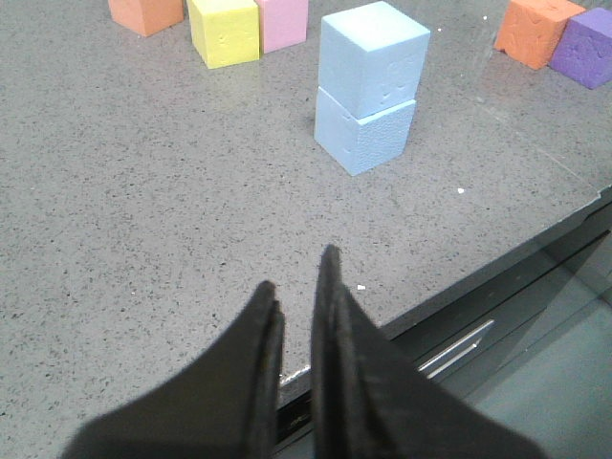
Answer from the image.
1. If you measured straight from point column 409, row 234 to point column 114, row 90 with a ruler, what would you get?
13.0 inches
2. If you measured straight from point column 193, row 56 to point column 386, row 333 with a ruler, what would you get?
14.7 inches
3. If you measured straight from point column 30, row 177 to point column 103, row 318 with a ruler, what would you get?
6.3 inches
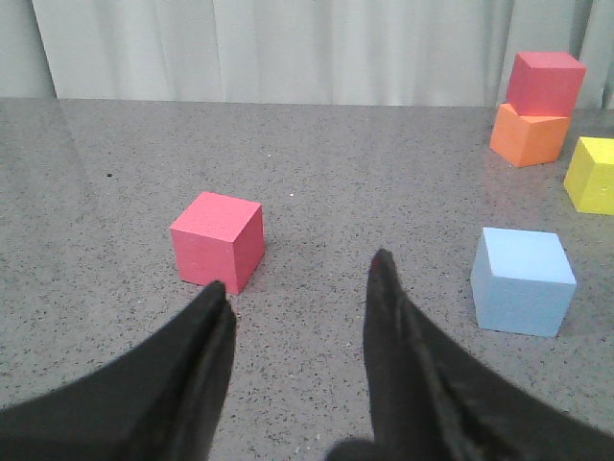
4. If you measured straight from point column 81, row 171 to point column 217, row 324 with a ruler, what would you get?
22.7 inches
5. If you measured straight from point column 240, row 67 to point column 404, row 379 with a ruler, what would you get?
28.4 inches
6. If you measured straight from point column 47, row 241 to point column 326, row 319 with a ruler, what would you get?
12.0 inches
